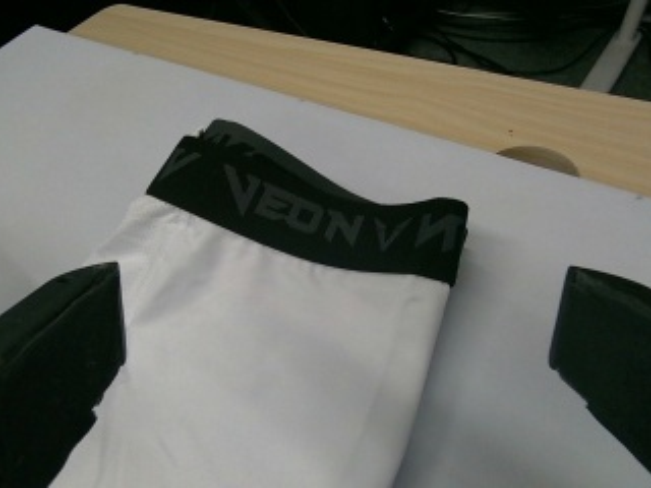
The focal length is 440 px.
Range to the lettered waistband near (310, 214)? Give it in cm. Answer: 20.3 centimeters
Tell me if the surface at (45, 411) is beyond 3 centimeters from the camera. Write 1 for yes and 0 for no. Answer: 1
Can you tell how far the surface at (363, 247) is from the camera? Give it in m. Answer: 0.192 meters
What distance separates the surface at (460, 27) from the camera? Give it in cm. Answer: 153.5 centimeters
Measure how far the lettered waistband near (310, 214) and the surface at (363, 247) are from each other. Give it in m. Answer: 0.030 meters
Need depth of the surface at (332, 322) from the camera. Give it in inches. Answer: 7.5 inches
